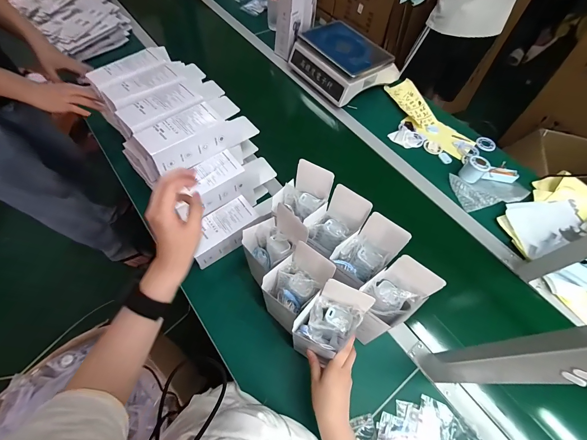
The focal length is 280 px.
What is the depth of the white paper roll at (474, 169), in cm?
77.7
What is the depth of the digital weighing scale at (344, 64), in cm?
97.2
